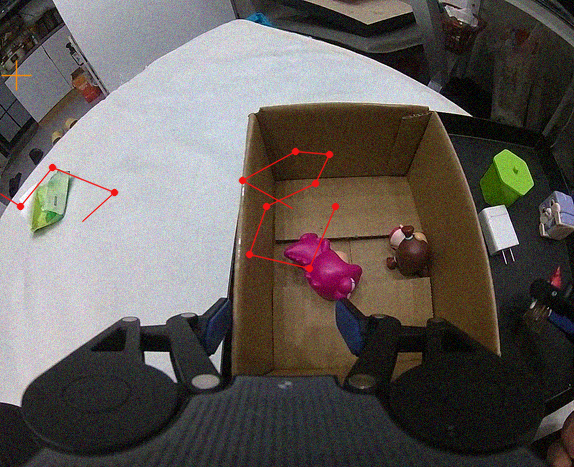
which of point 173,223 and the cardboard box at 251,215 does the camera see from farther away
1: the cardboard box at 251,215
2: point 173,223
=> 2
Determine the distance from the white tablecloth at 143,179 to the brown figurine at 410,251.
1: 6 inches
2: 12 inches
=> 2
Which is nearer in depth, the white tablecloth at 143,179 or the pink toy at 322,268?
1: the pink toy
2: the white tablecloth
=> 1
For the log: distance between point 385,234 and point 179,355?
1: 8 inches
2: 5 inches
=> 1
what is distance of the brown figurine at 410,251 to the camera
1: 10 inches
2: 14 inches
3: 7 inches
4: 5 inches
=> 3
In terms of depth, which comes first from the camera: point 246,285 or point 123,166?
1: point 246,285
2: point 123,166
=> 1
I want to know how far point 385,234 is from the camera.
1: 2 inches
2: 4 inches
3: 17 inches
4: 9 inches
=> 4
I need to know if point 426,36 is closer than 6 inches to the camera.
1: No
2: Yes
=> 1
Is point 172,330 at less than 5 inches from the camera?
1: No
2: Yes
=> 2
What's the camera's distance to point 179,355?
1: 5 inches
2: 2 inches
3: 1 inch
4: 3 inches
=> 4
